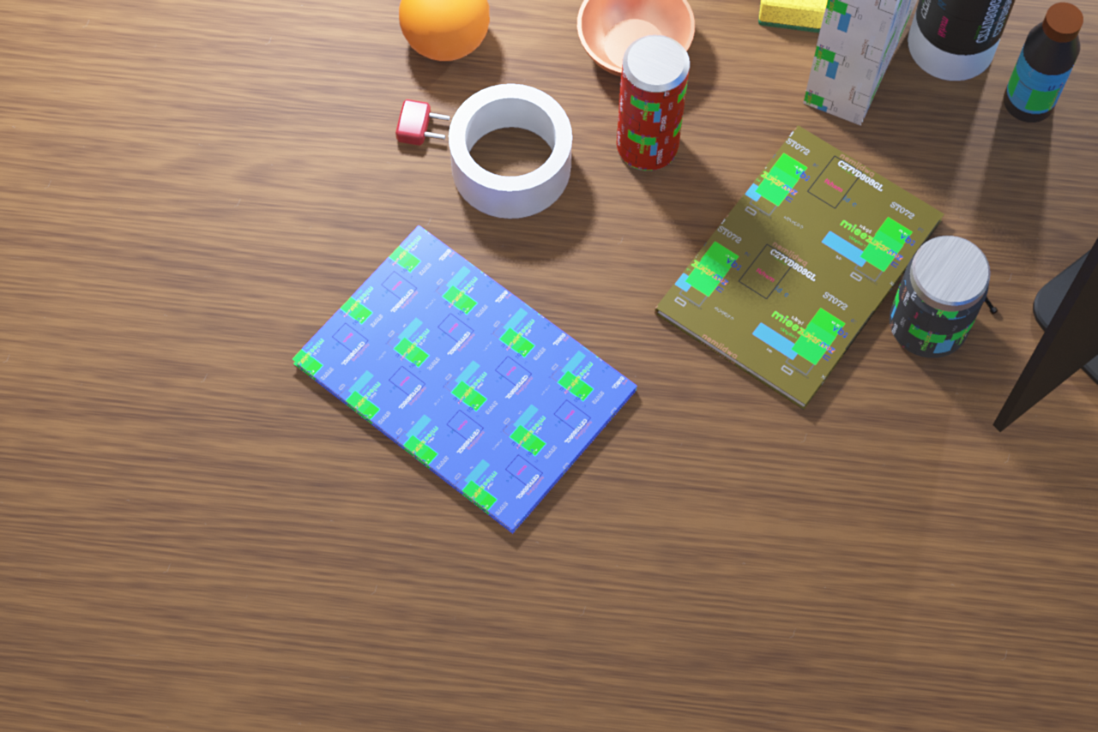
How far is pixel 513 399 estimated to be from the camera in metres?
1.58

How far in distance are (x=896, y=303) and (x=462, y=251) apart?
0.36 meters

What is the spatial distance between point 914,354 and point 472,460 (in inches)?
14.51

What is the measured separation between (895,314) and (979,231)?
0.13 m

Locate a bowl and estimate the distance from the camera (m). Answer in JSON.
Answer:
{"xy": [629, 24], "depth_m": 1.730}

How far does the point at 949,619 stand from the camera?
4.981 ft

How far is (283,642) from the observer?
150.8 cm

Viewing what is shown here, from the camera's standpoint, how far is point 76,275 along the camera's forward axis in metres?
1.63

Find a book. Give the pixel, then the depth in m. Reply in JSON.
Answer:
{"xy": [799, 266], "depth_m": 1.627}

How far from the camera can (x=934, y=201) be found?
166.5 cm

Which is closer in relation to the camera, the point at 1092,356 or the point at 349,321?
the point at 1092,356

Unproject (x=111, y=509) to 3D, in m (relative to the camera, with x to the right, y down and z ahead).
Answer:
(-0.342, 0.112, 1.550)

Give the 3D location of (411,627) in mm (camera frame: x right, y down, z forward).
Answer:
(-105, 200, 1513)

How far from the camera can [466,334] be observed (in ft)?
5.25

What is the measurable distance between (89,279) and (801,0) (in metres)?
0.65

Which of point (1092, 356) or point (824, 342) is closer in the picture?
point (1092, 356)

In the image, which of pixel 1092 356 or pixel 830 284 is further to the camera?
pixel 830 284

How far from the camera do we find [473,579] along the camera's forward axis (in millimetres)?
1529

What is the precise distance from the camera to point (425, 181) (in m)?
1.67
